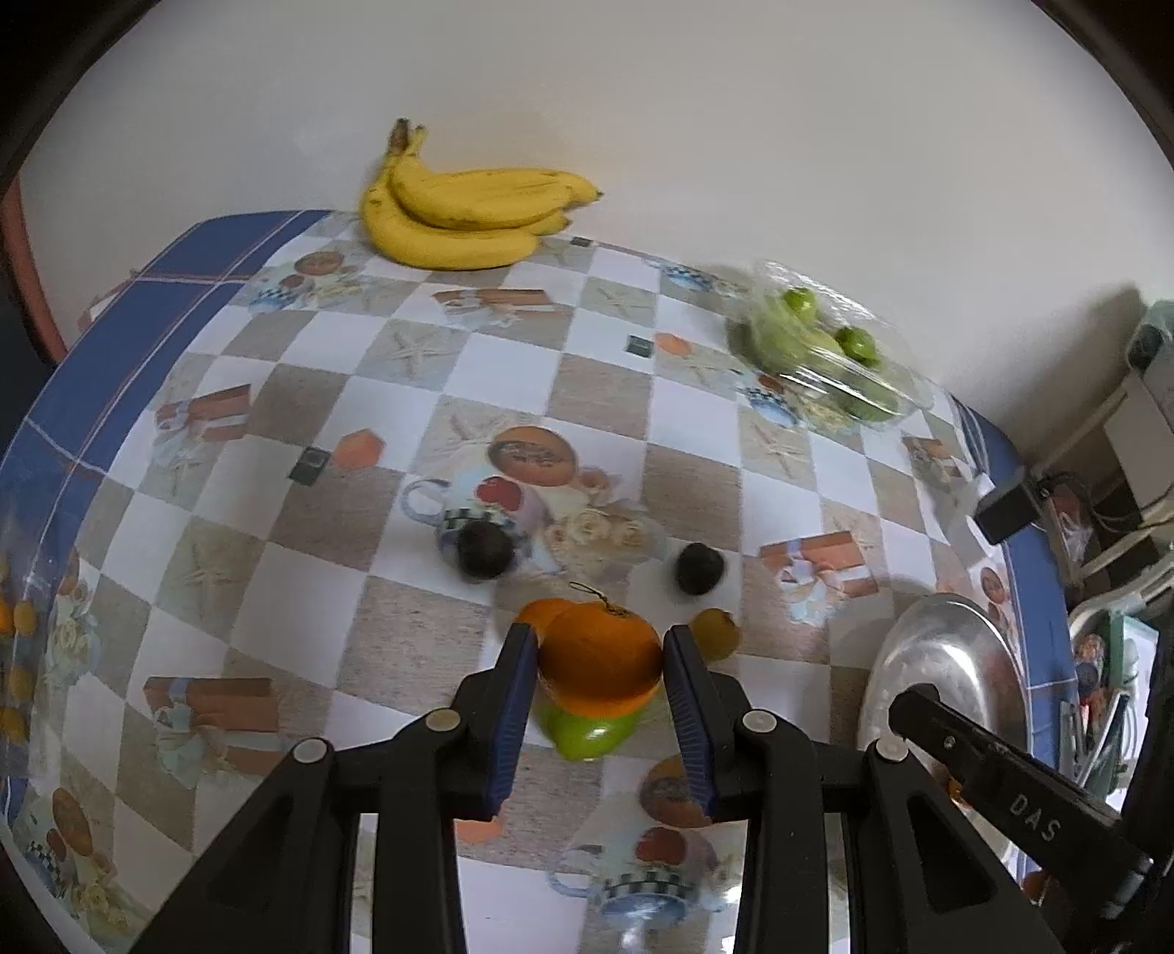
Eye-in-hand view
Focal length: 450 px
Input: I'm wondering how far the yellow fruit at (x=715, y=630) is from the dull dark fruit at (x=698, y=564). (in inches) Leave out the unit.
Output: 1.4
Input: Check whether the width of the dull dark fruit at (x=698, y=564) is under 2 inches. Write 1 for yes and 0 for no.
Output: 1
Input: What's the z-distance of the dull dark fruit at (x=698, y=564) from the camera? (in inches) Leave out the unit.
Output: 9.0
